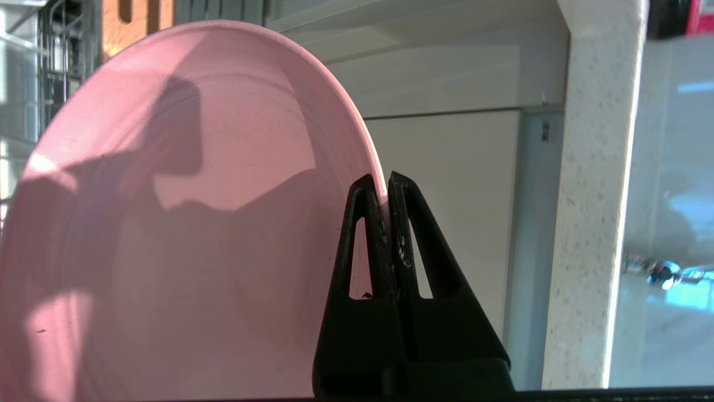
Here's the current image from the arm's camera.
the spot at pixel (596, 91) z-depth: 25.7 centimeters
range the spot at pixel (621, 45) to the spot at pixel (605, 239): 13.5 centimeters
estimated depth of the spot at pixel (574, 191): 26.6 centimeters
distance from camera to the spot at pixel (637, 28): 24.3 centimeters
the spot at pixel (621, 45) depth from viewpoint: 24.8 centimeters
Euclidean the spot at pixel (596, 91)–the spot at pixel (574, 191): 7.3 centimeters
